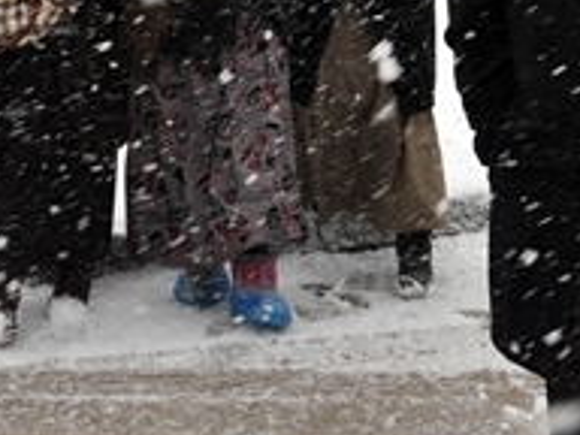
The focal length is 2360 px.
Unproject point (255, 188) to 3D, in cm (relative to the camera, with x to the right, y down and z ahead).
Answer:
(-10, -8, 683)

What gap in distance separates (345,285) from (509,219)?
270cm

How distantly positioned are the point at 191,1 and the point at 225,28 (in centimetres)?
13

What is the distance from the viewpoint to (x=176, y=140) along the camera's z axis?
686 centimetres

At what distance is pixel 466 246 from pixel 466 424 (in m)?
1.70

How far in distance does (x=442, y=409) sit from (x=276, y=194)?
968 mm

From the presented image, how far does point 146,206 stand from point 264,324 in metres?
0.49

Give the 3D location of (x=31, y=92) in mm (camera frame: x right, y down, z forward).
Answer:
(-741, -360, 6782)

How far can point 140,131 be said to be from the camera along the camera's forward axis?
6.92m

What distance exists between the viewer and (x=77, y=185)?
6.89 meters

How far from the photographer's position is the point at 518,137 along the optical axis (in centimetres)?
461

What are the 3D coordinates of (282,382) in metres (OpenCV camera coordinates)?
(-0.02, 0.45, 6.48)

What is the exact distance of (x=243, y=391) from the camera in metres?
6.42

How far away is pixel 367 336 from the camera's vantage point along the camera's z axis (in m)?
6.85

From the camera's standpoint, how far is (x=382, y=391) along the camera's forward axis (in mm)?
6369

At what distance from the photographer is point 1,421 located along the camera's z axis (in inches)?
245

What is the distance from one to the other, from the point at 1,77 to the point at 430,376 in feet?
4.92

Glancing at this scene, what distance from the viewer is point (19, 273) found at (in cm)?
685
